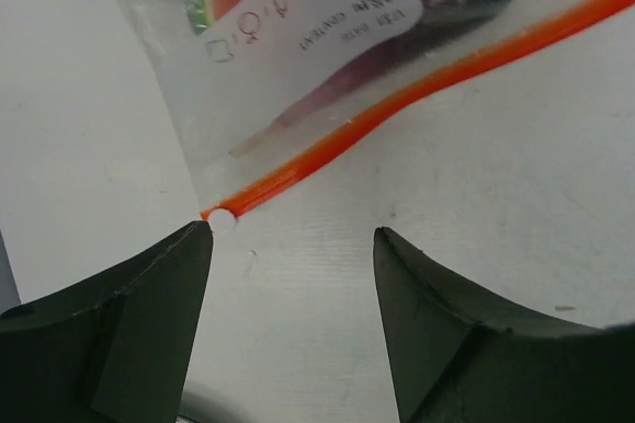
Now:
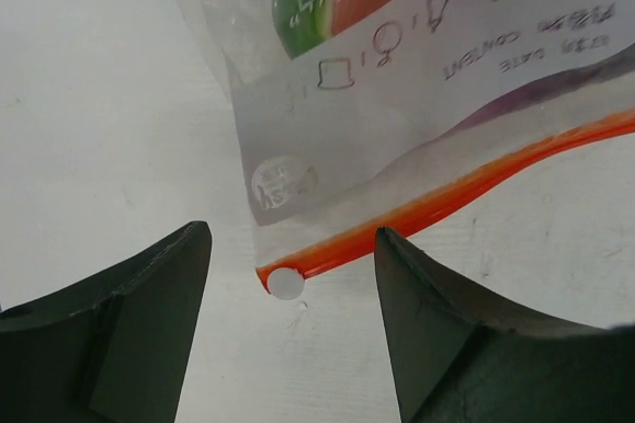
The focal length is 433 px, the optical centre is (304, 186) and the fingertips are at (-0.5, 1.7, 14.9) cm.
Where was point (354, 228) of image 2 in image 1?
[266, 174]
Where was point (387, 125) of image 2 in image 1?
[268, 85]
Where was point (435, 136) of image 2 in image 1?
[308, 92]
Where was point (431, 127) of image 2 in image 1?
[304, 87]
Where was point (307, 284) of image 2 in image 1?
[239, 222]
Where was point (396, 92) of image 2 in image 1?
[268, 60]
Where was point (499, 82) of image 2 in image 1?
[345, 50]
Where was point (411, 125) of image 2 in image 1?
[288, 86]
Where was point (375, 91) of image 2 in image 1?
[251, 62]
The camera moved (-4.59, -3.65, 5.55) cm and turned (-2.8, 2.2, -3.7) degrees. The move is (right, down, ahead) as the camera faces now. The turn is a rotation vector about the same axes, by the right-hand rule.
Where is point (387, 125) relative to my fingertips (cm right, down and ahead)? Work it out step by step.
In image 1: (268, 85)
Lens distortion: small
Corrected for the turn = (268, 85) rotated by (2.8, -2.2, 3.7) degrees = (258, 59)
Parallax in x = 258 - 387 = -129 px
Pixels from centre = 258 - 304 = -46 px
Depth = (focal length * move right - pixels from centre * move ahead) / parallax = (433 * (-4.59) - (-46) * 5.55) / (-129) = (-1987.47 - (-255.3)) / (-129) = -1732.17 / (-129) = 13.4 cm
Right of the camera = (x - centre x) * depth / focal length = (387 - 304) * 13.4 / 433 = 2.6 cm
Down from the camera = (y - centre y) * depth / focal length = (125 - 186) * 13.4 / 433 = -1.9 cm
Offset = (right, down, depth) - fingertips = (2.6, -1.9, 13.4) - (-0.5, 1.7, 14.9) = (3.1, -3.6, -1.5) cm
Between the fingers? no
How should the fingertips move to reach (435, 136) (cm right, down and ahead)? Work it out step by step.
In image 1: (308, 92)
Lens distortion: small
Corrected for the turn = (308, 92) rotated by (2.8, -2.2, 3.7) degrees = (298, 70)
Parallax in x = 298 - 435 = -137 px
Pixels from centre = 298 - 304 = -6 px
Depth = (focal length * move right - pixels from centre * move ahead) / parallax = (433 * (-4.59) - (-6) * 5.55) / (-137) = (-1987.47 - (-33.3)) / (-137) = -1954.17 / (-137) = 14.3 cm
Right of the camera = (x - centre x) * depth / focal length = (435 - 304) * 14.3 / 433 = 4.3 cm
Down from the camera = (y - centre y) * depth / focal length = (136 - 186) * 14.3 / 433 = -1.7 cm
Offset = (right, down, depth) - fingertips = (4.3, -1.7, 14.3) - (-0.5, 1.7, 14.9) = (4.8, -3.4, -0.6) cm
Between the fingers? no
